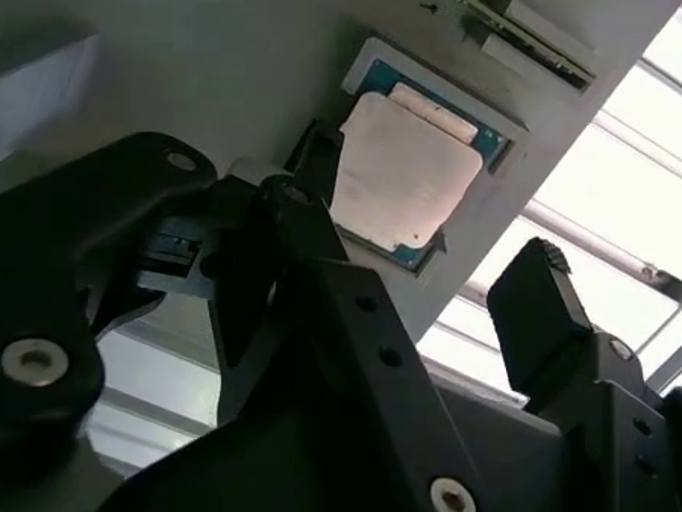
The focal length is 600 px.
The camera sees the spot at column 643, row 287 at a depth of 9 inches.
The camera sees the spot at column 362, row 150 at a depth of 7 inches.
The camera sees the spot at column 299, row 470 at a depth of 3 inches.
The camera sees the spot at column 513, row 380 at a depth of 5 inches.
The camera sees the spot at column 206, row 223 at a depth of 4 inches.
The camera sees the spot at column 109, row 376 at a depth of 10 inches.
